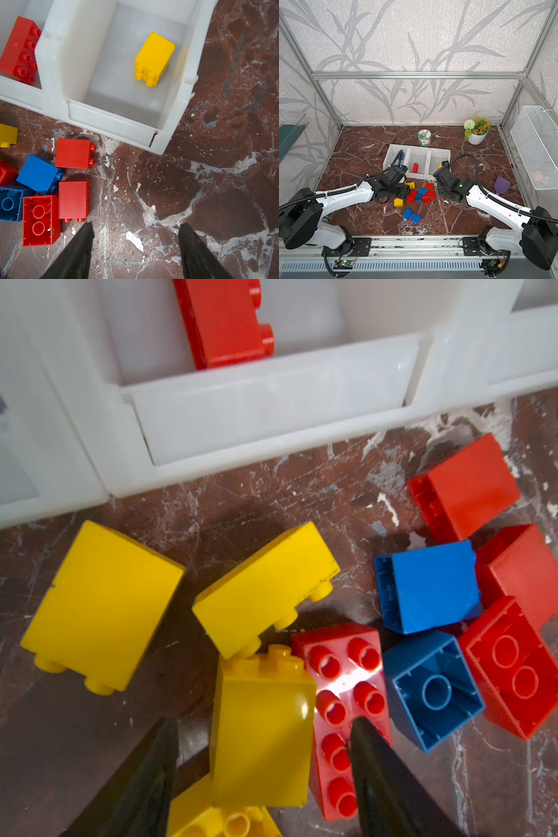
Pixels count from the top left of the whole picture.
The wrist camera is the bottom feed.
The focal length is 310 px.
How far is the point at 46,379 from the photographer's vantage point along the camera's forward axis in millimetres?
67

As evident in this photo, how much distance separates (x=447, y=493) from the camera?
0.140m

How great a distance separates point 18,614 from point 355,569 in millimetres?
137

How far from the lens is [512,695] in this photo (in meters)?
0.142

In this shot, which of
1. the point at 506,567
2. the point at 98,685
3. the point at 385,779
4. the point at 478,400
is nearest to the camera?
the point at 385,779

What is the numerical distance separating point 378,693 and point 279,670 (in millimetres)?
43

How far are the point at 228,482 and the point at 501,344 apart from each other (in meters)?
0.105

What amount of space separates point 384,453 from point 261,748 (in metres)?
0.127

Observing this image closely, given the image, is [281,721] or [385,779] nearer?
[385,779]

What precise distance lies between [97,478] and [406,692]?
13.7cm

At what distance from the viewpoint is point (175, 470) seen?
0.095 meters

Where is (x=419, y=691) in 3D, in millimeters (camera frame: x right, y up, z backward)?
(56, -51, -131)

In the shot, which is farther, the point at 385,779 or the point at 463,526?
the point at 463,526

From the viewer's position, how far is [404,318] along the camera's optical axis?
0.112 meters

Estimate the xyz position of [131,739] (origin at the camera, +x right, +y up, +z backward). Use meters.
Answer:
(-0.059, -0.067, -0.122)

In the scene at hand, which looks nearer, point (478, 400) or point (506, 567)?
point (478, 400)

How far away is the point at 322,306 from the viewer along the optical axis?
0.140m

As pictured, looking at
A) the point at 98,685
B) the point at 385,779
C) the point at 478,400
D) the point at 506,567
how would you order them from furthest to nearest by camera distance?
the point at 506,567 > the point at 478,400 > the point at 98,685 > the point at 385,779

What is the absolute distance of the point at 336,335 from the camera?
0.463 ft

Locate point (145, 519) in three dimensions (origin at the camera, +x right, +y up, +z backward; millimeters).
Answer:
(-54, 15, -124)

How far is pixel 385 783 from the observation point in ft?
0.230

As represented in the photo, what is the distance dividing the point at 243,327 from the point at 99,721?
0.466 feet

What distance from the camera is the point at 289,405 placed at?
0.098 metres
